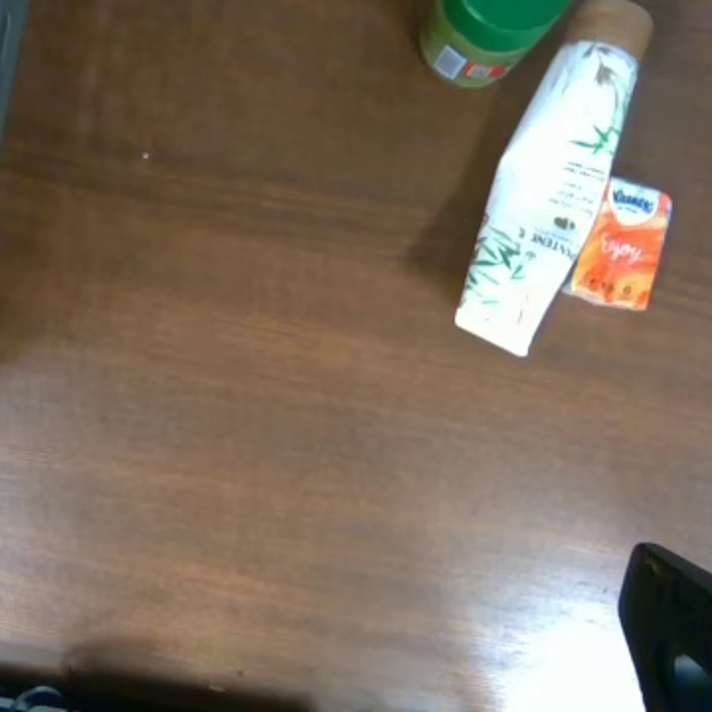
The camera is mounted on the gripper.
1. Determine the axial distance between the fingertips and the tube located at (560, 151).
330 mm from the fingertips.
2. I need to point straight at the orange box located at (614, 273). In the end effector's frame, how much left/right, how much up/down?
It's 189 mm to the right and 57 mm down.
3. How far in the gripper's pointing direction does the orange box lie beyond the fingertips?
Approximately 312 mm.
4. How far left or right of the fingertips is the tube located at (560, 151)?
Approximately 150 mm to the right.
